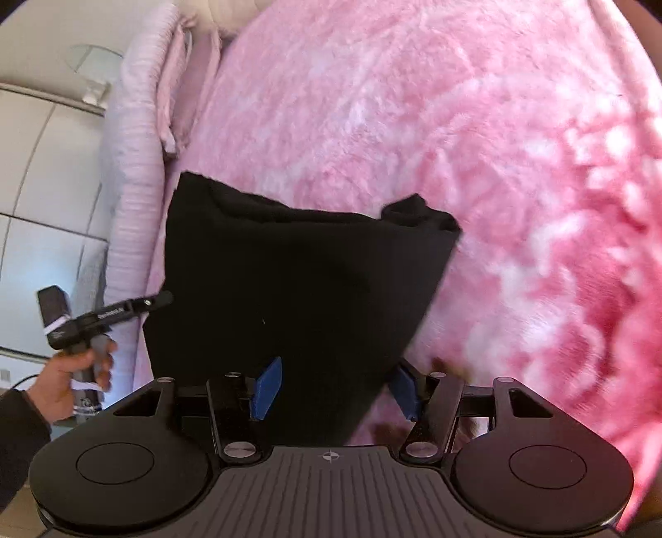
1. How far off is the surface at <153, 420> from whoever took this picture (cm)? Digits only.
6.3
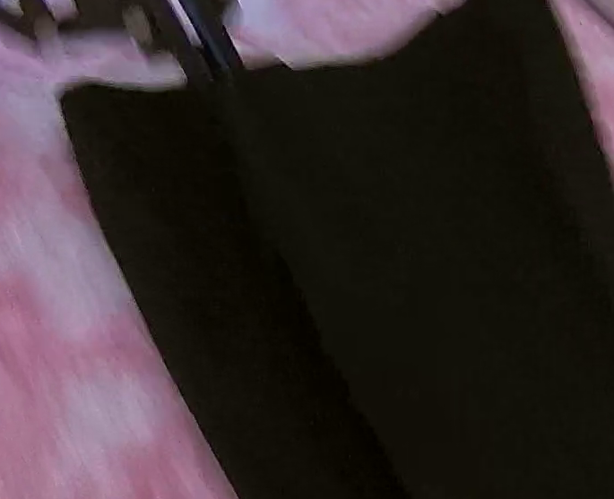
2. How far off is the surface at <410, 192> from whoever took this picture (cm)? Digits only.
24.8
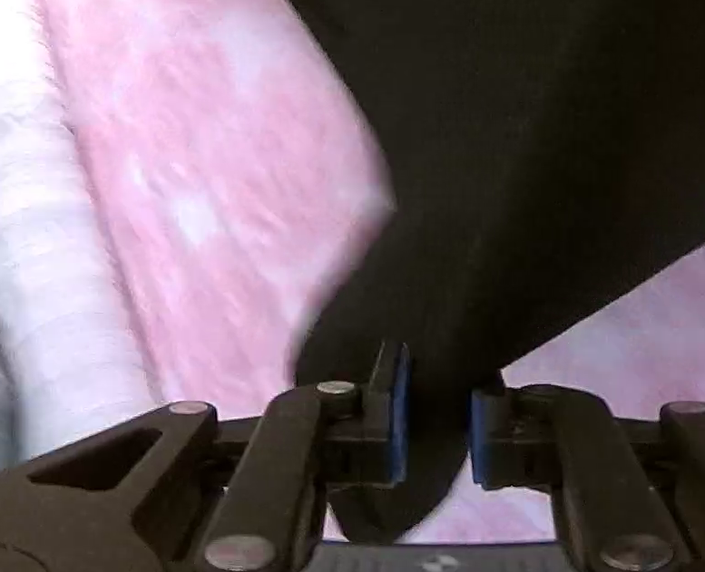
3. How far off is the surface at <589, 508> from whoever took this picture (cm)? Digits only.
7.3
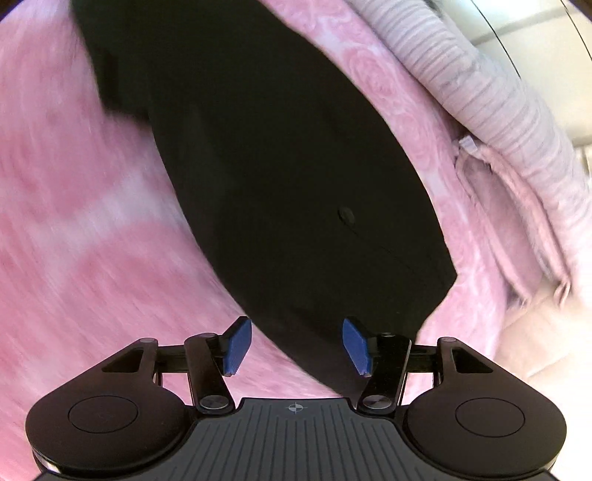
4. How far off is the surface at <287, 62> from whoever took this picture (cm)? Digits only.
23.8
